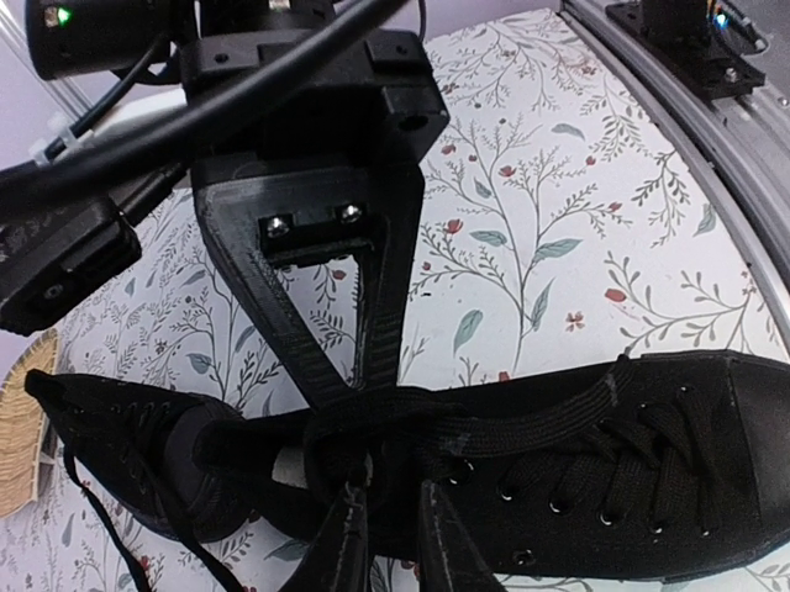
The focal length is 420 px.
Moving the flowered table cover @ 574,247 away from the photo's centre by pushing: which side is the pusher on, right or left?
left
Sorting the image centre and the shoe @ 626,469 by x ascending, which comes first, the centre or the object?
the centre
